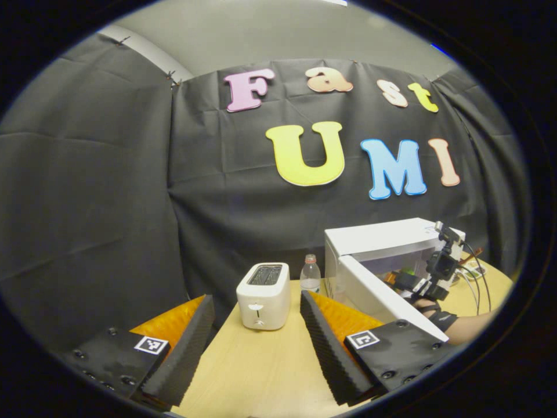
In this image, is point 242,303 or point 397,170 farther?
point 397,170

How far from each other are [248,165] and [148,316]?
0.841 m

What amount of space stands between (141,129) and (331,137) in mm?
859

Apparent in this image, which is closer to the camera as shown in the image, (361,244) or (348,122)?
(361,244)

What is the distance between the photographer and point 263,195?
76.7 cm

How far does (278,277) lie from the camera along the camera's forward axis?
51.7 cm

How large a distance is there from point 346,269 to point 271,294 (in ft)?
0.660

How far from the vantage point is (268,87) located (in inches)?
31.68

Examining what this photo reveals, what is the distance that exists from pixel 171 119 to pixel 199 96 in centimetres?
21.9

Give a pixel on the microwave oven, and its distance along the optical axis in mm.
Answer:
(380, 241), 467 mm

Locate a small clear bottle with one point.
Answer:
[310, 274]

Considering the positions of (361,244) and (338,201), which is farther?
(338,201)

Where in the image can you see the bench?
[259,371]

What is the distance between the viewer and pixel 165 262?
64.7 cm

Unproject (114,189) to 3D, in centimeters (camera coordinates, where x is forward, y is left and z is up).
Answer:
(45.5, 56.8, 8.4)

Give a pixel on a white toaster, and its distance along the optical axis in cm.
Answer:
[263,295], 42.7 cm

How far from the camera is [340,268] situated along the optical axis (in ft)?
1.342

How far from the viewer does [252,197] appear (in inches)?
30.21

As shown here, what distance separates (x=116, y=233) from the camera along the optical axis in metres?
0.449

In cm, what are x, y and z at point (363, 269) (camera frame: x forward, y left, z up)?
(33.8, -18.1, -13.9)

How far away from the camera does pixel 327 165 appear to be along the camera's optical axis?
76.8 centimetres
